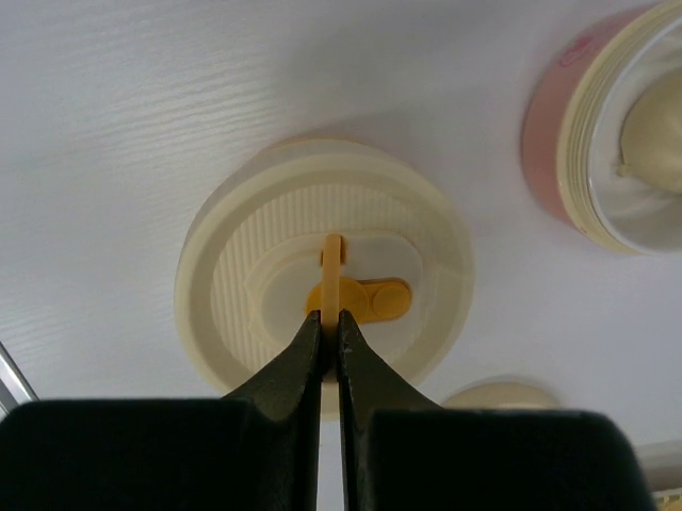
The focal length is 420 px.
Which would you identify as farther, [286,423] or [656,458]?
[656,458]

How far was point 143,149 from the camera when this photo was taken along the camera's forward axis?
0.207m

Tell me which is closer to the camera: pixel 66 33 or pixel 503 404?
pixel 66 33

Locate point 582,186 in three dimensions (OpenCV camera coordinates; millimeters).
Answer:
(107, -32, 183)

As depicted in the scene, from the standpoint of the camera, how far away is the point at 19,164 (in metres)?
0.204

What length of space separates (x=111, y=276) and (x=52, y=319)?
46 mm

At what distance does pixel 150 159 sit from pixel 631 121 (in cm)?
23.9

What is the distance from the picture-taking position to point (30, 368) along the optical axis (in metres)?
0.247

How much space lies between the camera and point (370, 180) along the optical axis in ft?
0.469

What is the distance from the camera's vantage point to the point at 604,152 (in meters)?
0.215

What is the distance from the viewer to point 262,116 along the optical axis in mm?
206

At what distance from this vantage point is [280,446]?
0.046m

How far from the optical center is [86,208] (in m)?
0.215

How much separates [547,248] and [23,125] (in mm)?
287

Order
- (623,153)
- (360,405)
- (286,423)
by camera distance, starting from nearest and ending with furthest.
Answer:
(286,423)
(360,405)
(623,153)

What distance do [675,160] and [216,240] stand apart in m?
0.206

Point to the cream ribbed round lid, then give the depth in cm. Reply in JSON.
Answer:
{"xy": [240, 277], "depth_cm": 15.4}

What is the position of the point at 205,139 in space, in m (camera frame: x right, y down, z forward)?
(-0.068, -0.060, 0.208)
